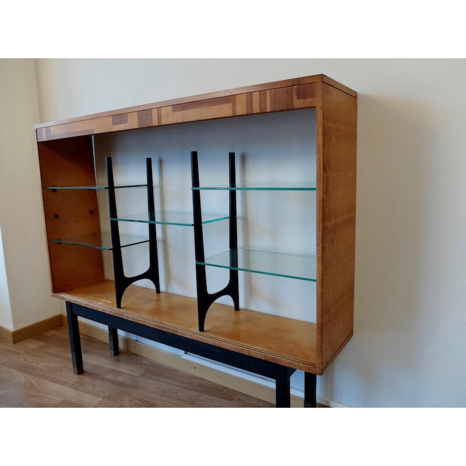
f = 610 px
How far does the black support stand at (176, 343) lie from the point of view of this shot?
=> about 7.4 feet
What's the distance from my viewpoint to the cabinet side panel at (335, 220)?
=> about 6.2 feet
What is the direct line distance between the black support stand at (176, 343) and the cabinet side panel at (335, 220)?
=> about 2.5 feet
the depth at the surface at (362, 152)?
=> about 6.7 feet
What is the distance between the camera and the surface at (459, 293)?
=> about 6.3 feet
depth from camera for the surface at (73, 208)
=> about 9.0 feet
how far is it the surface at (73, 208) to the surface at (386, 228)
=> about 4.7 feet
